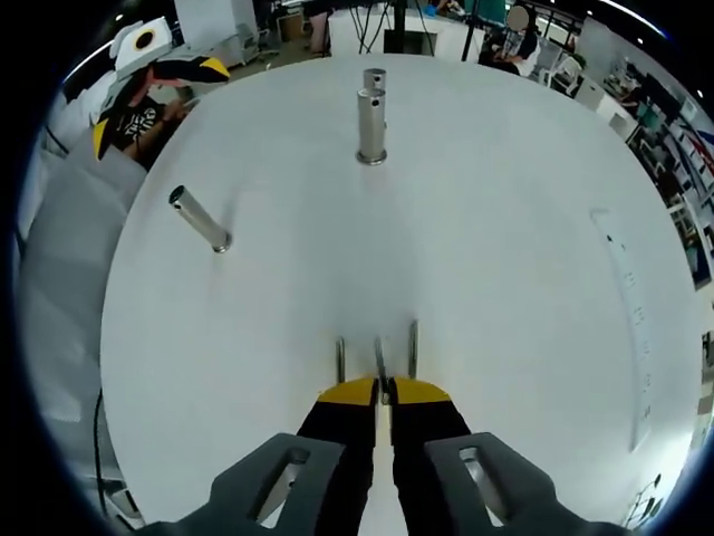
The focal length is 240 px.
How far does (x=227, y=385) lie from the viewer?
0.379 ft

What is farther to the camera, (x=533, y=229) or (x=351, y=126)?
(x=351, y=126)

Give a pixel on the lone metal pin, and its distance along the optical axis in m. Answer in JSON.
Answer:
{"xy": [201, 218], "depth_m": 0.122}

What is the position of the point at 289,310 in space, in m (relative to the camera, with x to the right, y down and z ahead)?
(-0.050, 0.023, 0.136)

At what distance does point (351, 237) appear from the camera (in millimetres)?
156

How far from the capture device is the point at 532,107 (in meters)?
0.27

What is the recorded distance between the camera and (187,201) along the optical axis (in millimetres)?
106

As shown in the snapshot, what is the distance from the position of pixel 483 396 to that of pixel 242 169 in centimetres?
26.7

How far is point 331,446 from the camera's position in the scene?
2.20 inches

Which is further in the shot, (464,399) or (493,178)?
(493,178)

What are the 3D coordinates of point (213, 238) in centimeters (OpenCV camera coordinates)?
(-11.3, -2.5, 14.0)

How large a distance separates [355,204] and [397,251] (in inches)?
1.89

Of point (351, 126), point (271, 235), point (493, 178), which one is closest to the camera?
point (271, 235)

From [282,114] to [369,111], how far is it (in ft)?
0.53

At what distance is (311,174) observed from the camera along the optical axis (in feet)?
0.59

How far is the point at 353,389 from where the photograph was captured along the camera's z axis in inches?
3.76

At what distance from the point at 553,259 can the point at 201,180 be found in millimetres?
338

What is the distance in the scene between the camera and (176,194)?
9.7 cm
